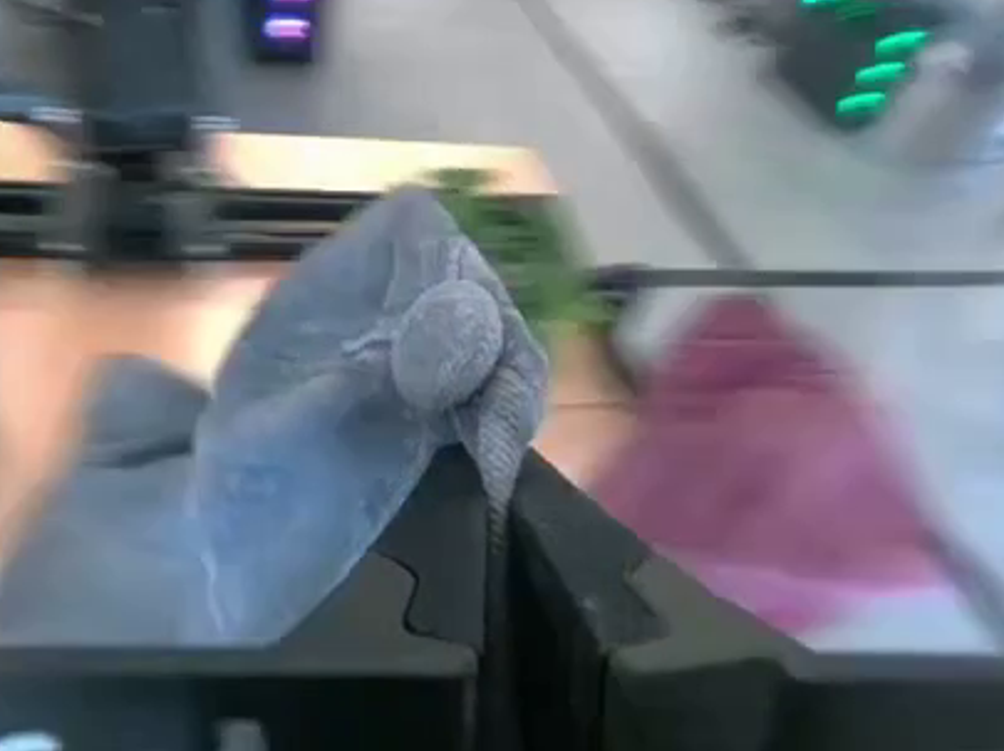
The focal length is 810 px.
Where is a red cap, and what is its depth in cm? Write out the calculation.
Position in the image: (772, 459)
Edge pixels: (651, 378), (919, 586)
Size in the image = sqrt((919 - 651)^2 + (586 - 378)^2) = 339 px
Actual size ≈ 16.1 cm
Distance from the camera = focal length * actual size / size in the image = 810 * 16.1 / 339 = 38.5 cm
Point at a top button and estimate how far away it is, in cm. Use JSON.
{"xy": [449, 348], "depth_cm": 10.5}
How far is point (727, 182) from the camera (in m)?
2.81
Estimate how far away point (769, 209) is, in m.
2.73
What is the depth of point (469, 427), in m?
0.10
